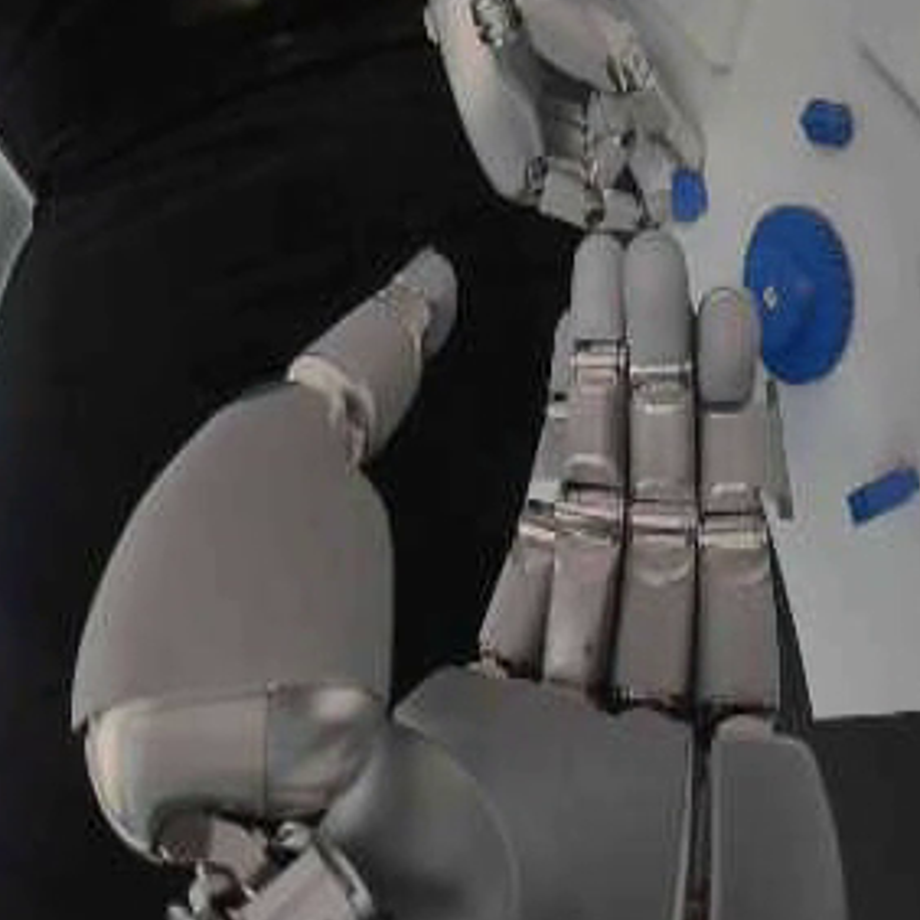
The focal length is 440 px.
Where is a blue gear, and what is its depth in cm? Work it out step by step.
Location: (794, 262)
Endpoints: (781, 207), (821, 375)
Size in the image = √((821 − 781)² + (375 − 207)²) = 173 px
Actual size ≈ 5.7 cm
Distance = focal length × actual size / size in the image = 440 × 5.7 / 173 = 14.5 cm
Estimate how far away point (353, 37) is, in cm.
122.8
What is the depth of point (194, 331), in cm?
88.5
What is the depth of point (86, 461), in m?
0.778
